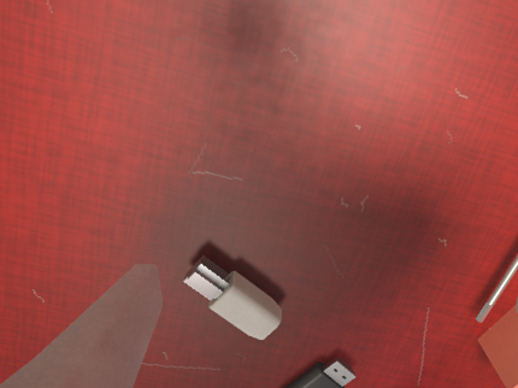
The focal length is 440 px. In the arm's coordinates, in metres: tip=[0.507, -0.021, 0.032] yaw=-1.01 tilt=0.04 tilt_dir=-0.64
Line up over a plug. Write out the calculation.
Plug: at (235, 298)
Spot straight below the gripper: (314, 166)
Offset right in the picture ~ -0.032 m
Offset up in the picture ~ -0.052 m
Picture right, in the arm's axes = (cos(yaw), sin(yaw)) = (cos(-1.01), sin(-1.01)) = (0.532, -0.847)
Picture up, in the arm's axes = (-sin(yaw), cos(yaw)) = (0.847, 0.532)
Move = offset right * picture right + offset up * picture up = -0.032 * (0.532, -0.847) + (-0.052) * (0.847, 0.532) = (-0.061, -0.001) m
Goal = tip + move = (0.507, -0.021) + (-0.061, -0.001) = (0.446, -0.022) m
Distance to move = sqrt((-0.061)**2 + (-0.001)**2) = 0.061 m
Lined up to begin with (within 0.02 m)? 0.061 >= 0.02, so no
